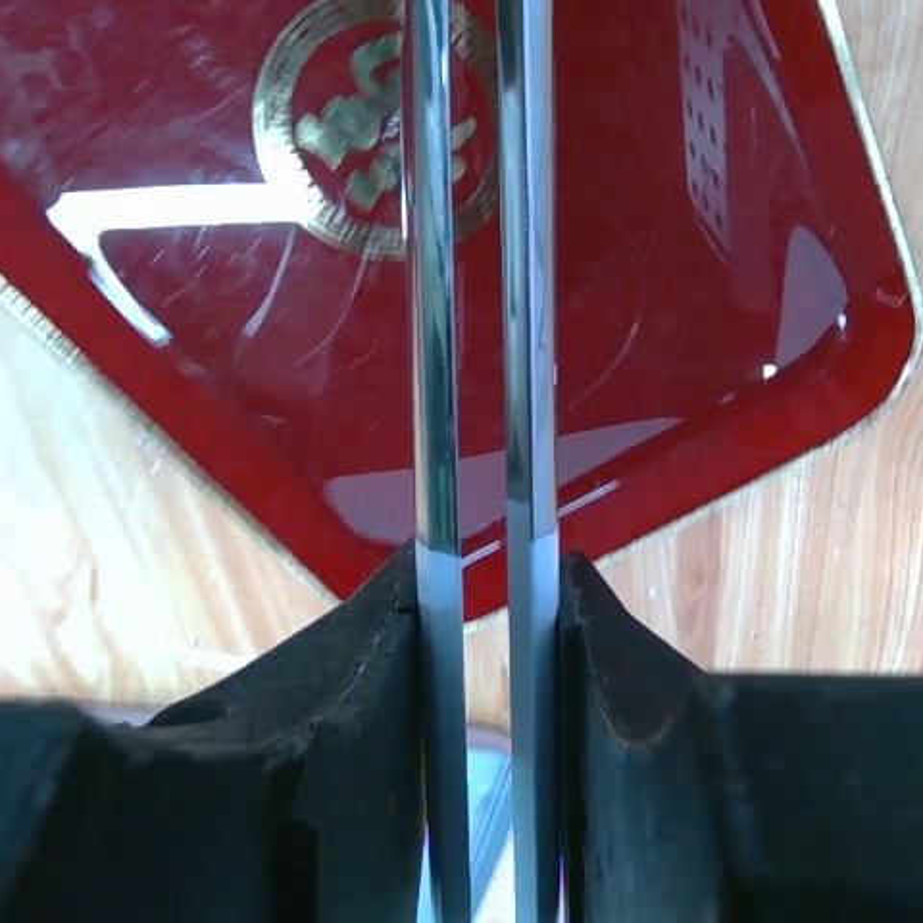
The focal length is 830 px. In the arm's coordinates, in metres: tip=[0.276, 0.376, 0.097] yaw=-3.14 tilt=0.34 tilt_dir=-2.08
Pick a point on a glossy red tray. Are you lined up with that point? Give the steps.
Glossy red tray: pixel (145, 145)
Spot straight below the gripper: (465, 396)
Error right in the picture: about -0.062 m
Error up in the picture: about 0.059 m
Picture right, in the arm's axes = (cos(yaw), sin(yaw)) = (cos(-3.14), sin(-3.14)) = (-1.000, -0.002)
Picture up, in the arm's axes = (-sin(yaw), cos(yaw)) = (0.002, -1.000)
Move = error right * picture right + error up * picture up = -0.062 * (-1.000, -0.002) + 0.059 * (0.002, -1.000) = (0.062, -0.059) m
New position = tip + move = (0.276, 0.376) + (0.062, -0.059) = (0.338, 0.317) m
Length of the move = sqrt(0.062^2 + (-0.059)^2) = 0.086 m
Lined up (within 0.02 m)? 0.086 >= 0.02, so no
